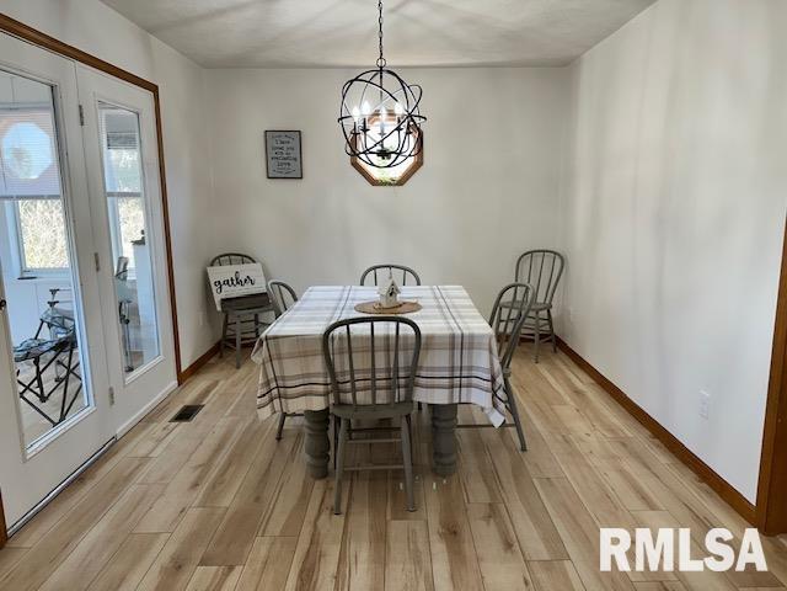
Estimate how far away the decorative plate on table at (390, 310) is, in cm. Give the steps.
Opposite edges: (354, 308), (421, 308)
Physical size ≈ 37.1 cm
Apparent size = 421 − 354 = 67 px
Focal length ≈ 520 px
Depth = focal length × physical size / apparent size = 520 × 37.1 / 67 = 287.9 cm
